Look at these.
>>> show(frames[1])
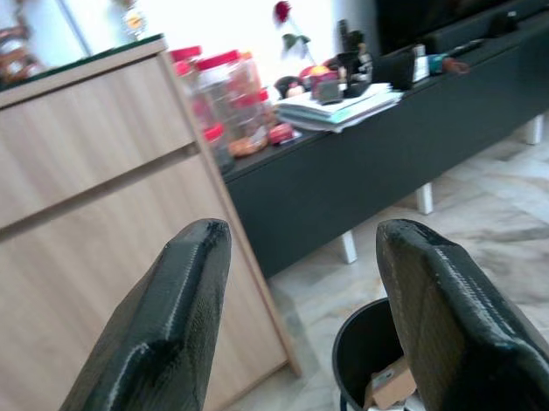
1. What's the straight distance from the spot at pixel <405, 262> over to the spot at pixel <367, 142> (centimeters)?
96.8 cm
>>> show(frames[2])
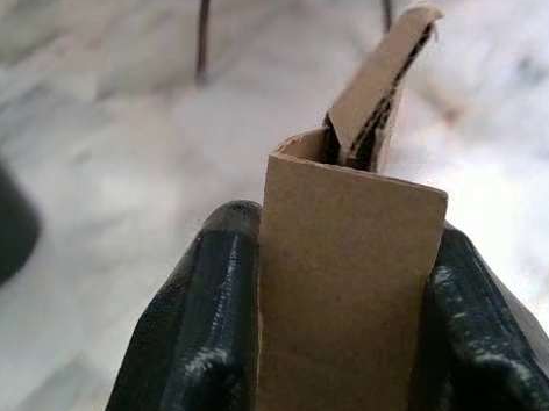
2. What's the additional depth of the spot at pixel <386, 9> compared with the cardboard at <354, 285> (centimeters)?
89.2 cm
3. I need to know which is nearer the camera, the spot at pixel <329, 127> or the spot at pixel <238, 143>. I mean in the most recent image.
The spot at pixel <329, 127>
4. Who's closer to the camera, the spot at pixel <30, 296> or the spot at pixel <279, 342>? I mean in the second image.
The spot at pixel <279, 342>
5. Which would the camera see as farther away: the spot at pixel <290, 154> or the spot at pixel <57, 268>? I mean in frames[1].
The spot at pixel <290, 154>
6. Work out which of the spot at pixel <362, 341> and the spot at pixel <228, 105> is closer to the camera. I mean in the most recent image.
The spot at pixel <362, 341>
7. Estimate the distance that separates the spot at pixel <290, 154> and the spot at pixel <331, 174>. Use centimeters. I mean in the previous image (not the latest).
14.8 cm
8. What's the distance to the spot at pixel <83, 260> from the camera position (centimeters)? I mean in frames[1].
61.1 cm
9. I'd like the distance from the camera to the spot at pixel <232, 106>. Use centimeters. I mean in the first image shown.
91.8 cm
